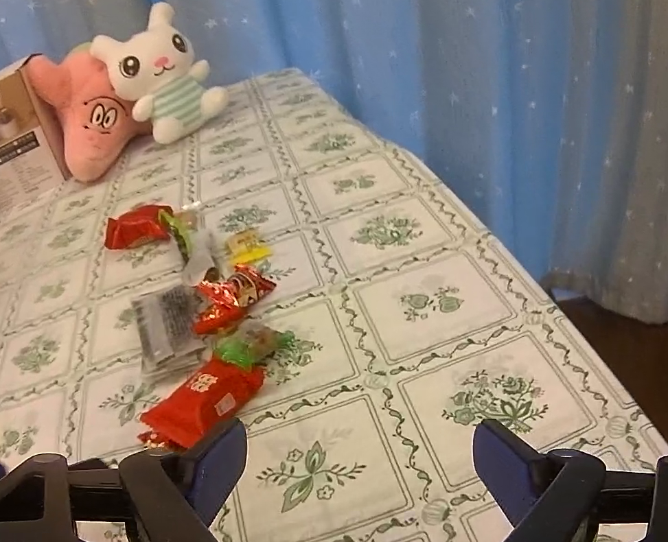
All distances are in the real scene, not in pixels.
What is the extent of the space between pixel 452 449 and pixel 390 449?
3.1cm

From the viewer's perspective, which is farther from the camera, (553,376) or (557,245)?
(557,245)

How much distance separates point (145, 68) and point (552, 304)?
0.548m

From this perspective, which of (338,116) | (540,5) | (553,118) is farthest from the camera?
(553,118)

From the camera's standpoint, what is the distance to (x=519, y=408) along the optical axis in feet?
0.807

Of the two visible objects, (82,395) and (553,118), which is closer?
(82,395)

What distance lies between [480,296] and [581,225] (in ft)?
3.151

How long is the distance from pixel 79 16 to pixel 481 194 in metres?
0.840

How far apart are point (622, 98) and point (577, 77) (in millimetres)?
114

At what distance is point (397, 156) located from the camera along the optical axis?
48.5 cm

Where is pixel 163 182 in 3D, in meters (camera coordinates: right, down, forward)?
(-0.191, -0.101, 0.548)

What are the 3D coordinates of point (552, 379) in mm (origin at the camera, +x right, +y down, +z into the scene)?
(117, 57, 254)

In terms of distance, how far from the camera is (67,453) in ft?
0.921

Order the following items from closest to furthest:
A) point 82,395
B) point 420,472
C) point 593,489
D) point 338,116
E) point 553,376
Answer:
point 593,489 < point 420,472 < point 553,376 < point 82,395 < point 338,116

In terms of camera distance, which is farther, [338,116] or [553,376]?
[338,116]

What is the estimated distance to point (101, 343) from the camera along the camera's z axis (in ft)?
1.185

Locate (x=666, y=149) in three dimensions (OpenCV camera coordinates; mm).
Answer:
(686, -266, 889)

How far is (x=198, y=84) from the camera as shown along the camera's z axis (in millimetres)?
637

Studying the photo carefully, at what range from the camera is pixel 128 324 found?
37.0cm

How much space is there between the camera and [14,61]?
0.793 meters

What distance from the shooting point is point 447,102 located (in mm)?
901

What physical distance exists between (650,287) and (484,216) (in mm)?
497

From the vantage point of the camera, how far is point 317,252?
390mm
